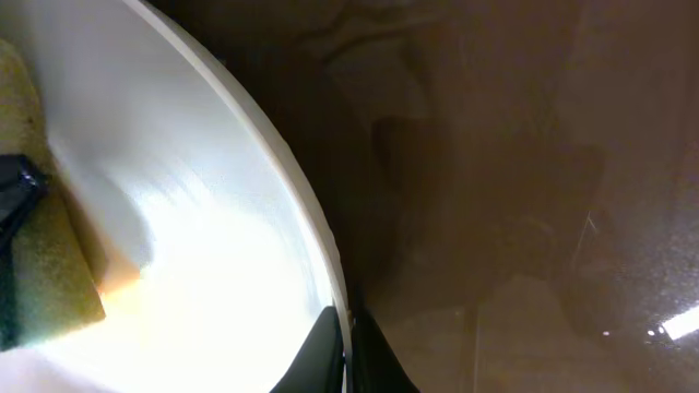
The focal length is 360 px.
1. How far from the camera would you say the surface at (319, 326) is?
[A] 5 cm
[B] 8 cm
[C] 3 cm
[B] 8 cm
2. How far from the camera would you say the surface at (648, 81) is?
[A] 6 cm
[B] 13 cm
[A] 6 cm
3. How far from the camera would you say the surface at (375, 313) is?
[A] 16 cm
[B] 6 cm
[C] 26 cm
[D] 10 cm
[D] 10 cm
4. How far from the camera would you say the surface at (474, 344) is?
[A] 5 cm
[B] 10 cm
[B] 10 cm
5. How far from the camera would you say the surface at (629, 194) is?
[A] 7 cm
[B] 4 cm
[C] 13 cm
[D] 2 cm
[A] 7 cm
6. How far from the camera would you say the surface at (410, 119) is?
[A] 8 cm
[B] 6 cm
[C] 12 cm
[A] 8 cm
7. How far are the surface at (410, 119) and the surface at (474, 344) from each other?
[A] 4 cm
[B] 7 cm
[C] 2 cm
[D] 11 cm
[B] 7 cm
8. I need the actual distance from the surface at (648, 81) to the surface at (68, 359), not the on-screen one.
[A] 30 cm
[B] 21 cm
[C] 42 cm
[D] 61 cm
[B] 21 cm
